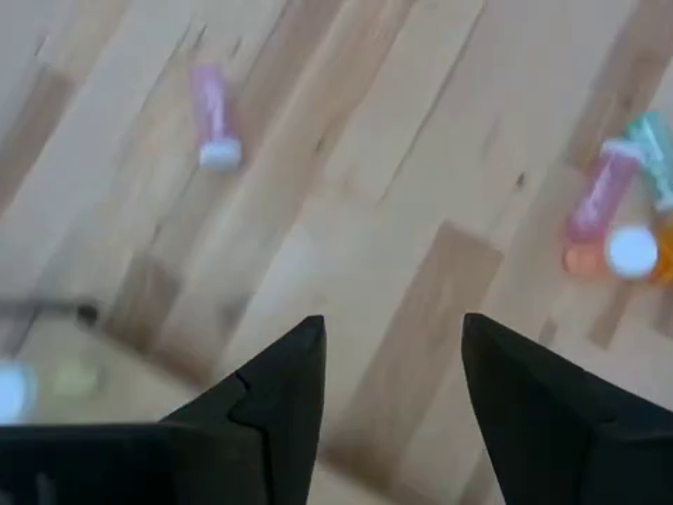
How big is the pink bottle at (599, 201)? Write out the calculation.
Physical size ≈ 6.7 cm
Endpoints: (581, 241), (628, 142)
Apparent size = √((628 - 581)² + (241 - 142)²) = 110 px
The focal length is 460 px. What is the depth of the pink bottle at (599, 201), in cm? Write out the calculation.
Distance from the camera = focal length · physical size / apparent size = 460 · 6.7 / 110 = 28.0 cm
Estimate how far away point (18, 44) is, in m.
0.31
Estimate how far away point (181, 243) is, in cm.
30.0
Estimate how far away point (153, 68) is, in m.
0.31
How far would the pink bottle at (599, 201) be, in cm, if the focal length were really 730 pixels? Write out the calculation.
Distance from the camera = focal length · physical size / apparent size = 730 · 6.7 / 110 = 44.5 cm
